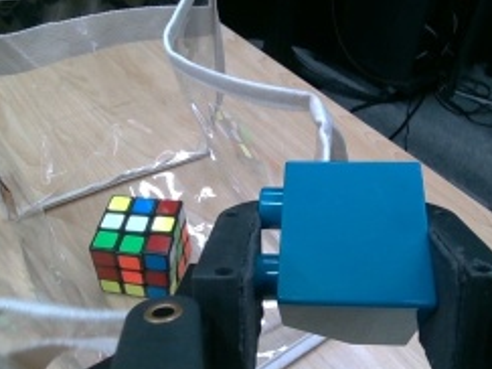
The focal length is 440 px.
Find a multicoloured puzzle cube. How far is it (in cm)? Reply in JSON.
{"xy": [140, 244], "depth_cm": 31.1}
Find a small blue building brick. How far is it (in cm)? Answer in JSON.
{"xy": [347, 207], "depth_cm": 9.4}
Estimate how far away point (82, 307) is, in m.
0.333
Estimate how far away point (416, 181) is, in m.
0.097
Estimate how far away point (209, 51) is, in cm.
36.3
